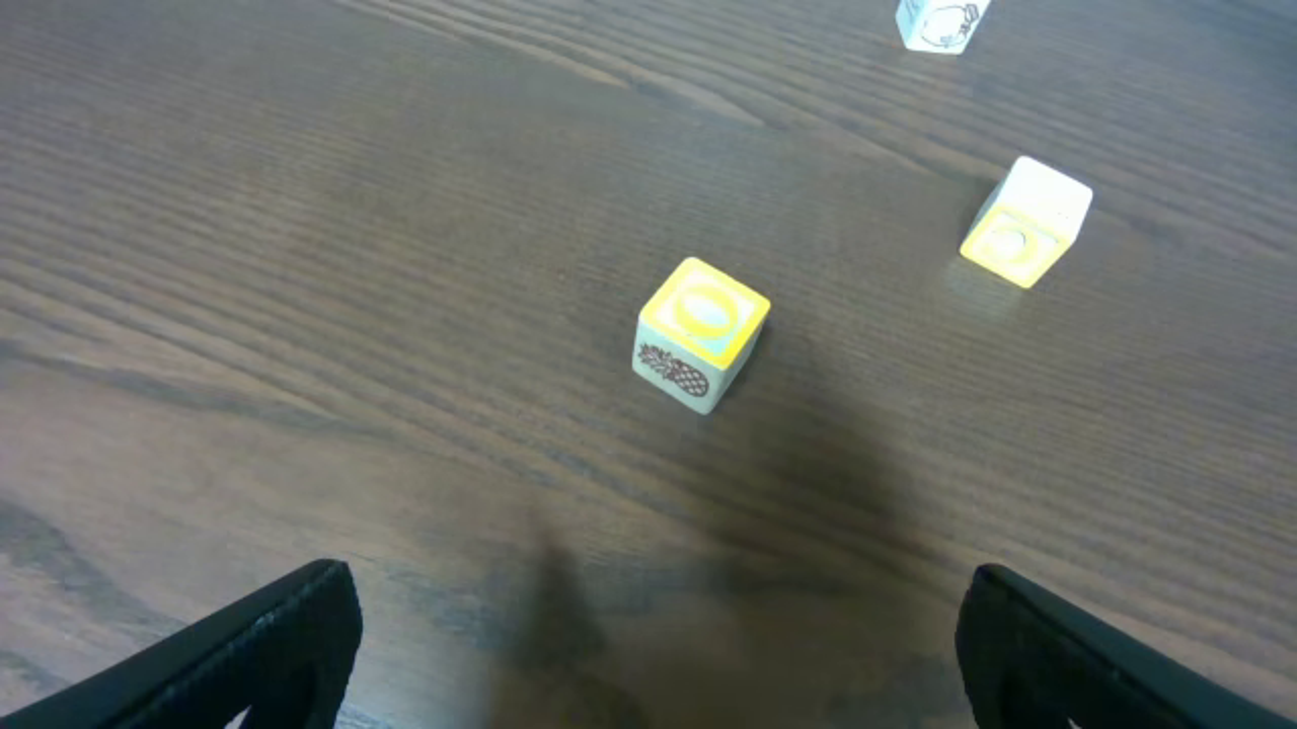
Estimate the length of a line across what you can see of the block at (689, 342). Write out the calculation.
True size ≈ 4.0 cm
Edges: (660, 388), (731, 277)
Apparent size = √((731 - 660)² + (388 - 277)²) = 132 px
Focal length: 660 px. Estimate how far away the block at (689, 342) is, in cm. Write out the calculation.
Depth = focal length · true size / apparent size = 660 · 4.0 / 132 = 20.0 cm
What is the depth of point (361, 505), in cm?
18.4
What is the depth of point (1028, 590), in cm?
8.3
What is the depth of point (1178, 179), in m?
0.29
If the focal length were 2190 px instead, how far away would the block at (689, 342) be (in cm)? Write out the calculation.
Depth = focal length · true size / apparent size = 2190 · 4.0 / 132 = 66.4 cm
